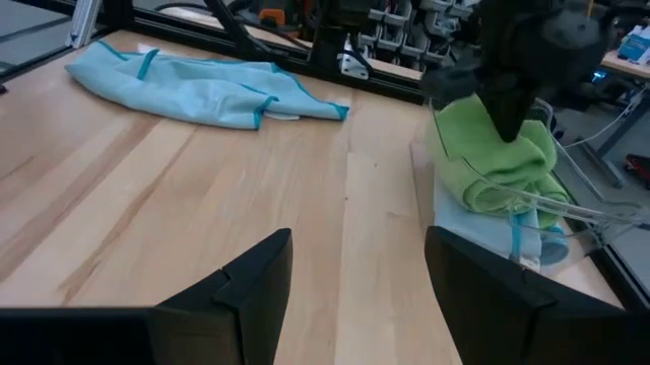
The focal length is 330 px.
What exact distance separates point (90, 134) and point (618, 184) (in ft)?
10.380

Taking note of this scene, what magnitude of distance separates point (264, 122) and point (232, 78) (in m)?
0.101

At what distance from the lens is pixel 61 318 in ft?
0.113

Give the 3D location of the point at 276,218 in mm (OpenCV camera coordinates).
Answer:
(-49, 33, 323)

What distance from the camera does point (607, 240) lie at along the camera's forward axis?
1.268ft

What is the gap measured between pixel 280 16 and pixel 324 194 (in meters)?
2.075

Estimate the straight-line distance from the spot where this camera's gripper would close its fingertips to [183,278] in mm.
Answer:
197

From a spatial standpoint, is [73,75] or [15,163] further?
[73,75]

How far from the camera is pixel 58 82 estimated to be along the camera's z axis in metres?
0.411

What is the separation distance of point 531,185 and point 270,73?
39.7 cm

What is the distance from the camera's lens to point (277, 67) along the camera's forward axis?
557mm

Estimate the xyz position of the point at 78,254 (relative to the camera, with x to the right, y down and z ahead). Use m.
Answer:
(-0.189, 0.054, 0.248)

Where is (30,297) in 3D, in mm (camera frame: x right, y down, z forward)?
(-199, 76, 219)

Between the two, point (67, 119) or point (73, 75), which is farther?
point (73, 75)

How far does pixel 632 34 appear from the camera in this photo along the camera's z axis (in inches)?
82.85

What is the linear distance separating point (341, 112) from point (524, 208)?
0.272m

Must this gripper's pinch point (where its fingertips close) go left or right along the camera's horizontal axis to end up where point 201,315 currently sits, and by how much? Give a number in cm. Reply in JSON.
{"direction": "left", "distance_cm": 2.8}

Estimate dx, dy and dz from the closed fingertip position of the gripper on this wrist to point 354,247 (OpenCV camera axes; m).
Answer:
(0.017, 0.043, 0.208)

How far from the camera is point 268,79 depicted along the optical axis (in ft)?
1.680

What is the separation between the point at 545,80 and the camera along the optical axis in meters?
0.283

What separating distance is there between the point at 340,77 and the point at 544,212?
0.393 m

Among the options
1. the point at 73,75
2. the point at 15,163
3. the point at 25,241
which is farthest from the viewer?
the point at 73,75

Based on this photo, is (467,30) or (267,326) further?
(467,30)

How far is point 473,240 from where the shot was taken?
0.330 m

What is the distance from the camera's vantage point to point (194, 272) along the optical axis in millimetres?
260

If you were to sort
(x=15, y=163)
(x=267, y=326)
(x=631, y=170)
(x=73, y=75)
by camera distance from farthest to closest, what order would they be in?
(x=631, y=170) → (x=73, y=75) → (x=15, y=163) → (x=267, y=326)

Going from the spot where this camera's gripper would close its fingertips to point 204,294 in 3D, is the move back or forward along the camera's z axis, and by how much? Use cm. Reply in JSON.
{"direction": "back", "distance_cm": 4.7}
